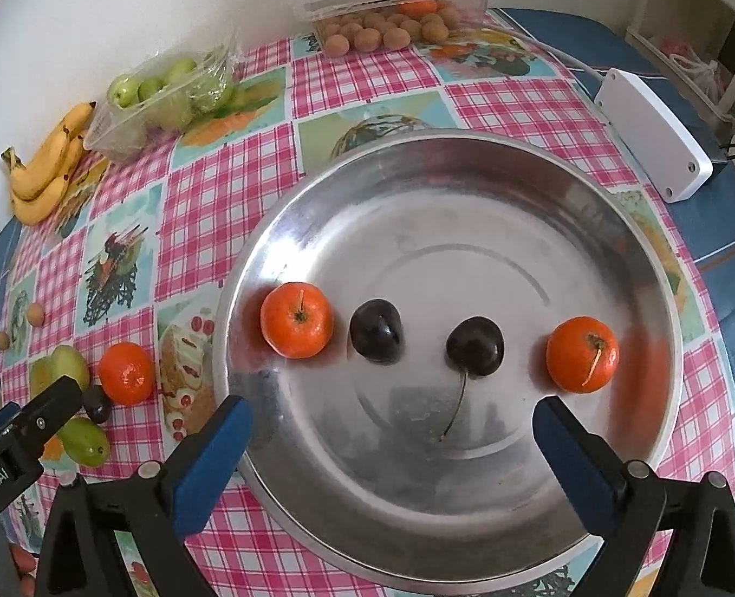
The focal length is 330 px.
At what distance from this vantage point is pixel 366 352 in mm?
156

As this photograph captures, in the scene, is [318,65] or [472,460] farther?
[318,65]

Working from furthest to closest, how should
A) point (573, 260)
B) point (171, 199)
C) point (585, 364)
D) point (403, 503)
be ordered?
point (171, 199) > point (573, 260) > point (403, 503) > point (585, 364)

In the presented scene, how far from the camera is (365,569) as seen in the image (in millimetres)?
105

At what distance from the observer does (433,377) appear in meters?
0.16

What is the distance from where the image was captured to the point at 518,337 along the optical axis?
15.9 cm

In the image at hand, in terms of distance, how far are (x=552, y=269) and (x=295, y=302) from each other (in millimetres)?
139

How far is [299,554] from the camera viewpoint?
13.7 cm

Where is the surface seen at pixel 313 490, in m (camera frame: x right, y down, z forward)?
(-0.027, 0.090, 0.137)

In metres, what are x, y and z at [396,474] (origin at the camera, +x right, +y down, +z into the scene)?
(0.013, 0.086, 0.147)

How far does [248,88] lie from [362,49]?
12.2 cm

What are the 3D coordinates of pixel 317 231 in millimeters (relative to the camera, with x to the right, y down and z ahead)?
(-28, -38, 184)

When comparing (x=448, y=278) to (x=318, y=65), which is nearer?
(x=448, y=278)

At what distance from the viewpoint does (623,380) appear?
5.22 inches

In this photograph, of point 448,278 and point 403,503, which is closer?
point 403,503

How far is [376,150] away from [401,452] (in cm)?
15.9

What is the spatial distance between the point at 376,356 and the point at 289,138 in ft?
0.59

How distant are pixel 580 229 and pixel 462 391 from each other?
0.11 meters

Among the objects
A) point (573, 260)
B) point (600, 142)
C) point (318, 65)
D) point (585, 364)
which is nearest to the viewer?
point (585, 364)

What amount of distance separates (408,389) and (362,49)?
1.012ft

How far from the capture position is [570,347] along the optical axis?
12.8cm

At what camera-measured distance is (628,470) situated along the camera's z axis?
0.181ft

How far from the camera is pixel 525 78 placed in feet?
0.72
